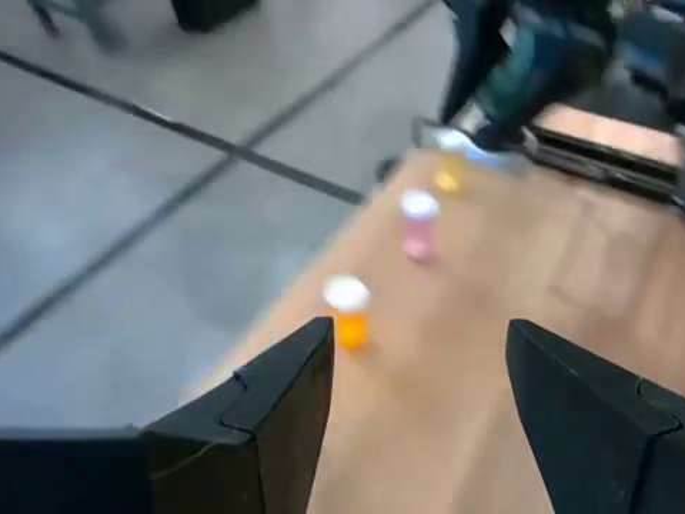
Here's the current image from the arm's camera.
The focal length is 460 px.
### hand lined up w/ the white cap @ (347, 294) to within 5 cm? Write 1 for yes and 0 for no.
0

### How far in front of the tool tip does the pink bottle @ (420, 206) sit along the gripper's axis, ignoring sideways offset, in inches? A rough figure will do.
11 in

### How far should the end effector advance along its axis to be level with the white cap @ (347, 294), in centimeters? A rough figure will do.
20 cm

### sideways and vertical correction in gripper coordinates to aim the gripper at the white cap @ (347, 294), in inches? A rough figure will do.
left by 1 in, down by 3 in

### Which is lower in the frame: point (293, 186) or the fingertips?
the fingertips

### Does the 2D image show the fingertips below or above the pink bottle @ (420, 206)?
below

